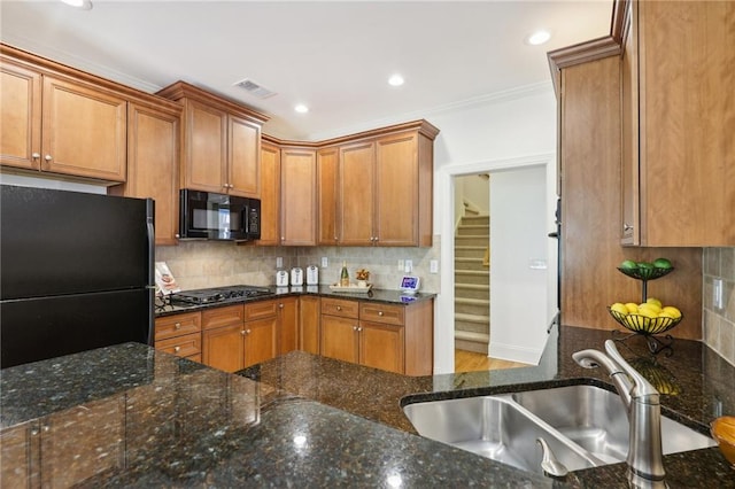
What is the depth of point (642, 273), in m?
1.714
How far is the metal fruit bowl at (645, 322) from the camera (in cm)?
165.3
